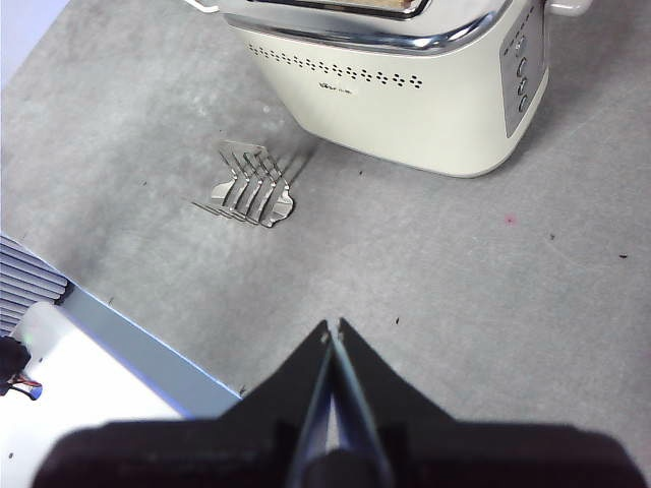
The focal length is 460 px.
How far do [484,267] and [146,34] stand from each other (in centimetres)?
67.2

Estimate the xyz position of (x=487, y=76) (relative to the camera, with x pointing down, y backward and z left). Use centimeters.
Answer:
(-11.4, -31.5, -10.5)

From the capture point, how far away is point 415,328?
1.320 feet

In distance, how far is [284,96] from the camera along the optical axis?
451mm

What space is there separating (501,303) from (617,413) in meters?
0.109

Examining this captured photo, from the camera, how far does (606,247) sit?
1.213ft

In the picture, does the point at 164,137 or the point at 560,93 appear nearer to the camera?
the point at 560,93

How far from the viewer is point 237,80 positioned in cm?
62.4

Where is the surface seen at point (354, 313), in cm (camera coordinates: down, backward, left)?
(6.7, -42.9, -1.9)

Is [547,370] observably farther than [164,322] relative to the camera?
No

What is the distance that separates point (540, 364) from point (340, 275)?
0.191m

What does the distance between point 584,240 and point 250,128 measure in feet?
1.299

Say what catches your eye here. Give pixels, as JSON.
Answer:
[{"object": "pale lever knob", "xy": [565, 5]}]

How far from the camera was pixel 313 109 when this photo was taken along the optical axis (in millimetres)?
440

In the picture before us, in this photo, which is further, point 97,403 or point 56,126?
point 56,126

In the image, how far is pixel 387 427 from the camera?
7.0cm

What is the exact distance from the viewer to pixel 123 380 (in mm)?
500

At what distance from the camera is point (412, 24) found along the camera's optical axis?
293 mm
